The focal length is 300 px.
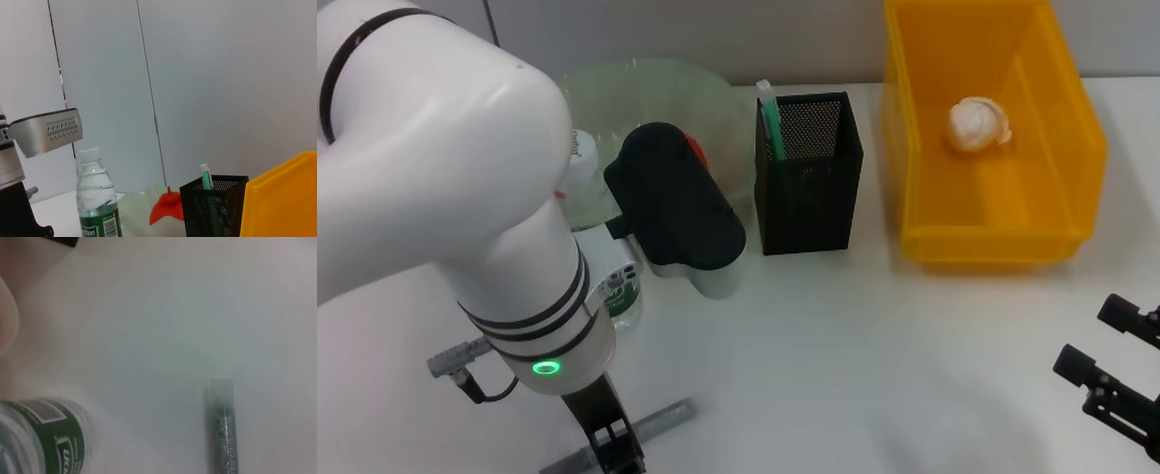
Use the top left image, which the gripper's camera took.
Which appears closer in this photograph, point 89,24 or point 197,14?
point 197,14

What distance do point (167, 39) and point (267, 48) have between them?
0.234 meters

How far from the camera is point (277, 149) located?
0.542 metres

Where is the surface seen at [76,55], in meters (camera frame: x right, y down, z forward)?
(-0.266, -0.200, 0.940)

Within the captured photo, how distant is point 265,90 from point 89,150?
0.322 metres

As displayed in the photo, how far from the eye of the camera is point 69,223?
0.686m

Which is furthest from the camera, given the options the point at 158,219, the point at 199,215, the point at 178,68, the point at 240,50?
the point at 178,68

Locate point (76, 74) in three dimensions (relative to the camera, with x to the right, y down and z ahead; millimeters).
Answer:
(-268, -143, 953)

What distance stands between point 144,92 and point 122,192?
320mm

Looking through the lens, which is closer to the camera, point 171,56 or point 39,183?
point 171,56

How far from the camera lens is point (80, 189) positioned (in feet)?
1.525

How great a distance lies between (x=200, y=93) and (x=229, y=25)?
0.482 ft

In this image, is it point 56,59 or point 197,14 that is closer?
point 197,14

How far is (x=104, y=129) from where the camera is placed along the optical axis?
0.898 metres

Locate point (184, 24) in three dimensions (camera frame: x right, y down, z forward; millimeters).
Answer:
(48, -203, 640)

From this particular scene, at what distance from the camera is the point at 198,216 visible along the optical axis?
40.7cm

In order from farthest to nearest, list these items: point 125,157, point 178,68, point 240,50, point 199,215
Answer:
point 125,157 > point 178,68 > point 240,50 > point 199,215

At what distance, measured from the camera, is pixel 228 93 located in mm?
591

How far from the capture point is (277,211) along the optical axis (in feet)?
1.243

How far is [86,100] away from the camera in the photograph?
937 millimetres

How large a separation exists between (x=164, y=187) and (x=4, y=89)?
57.1 cm

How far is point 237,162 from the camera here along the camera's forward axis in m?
0.602

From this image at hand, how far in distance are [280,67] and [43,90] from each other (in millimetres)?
740
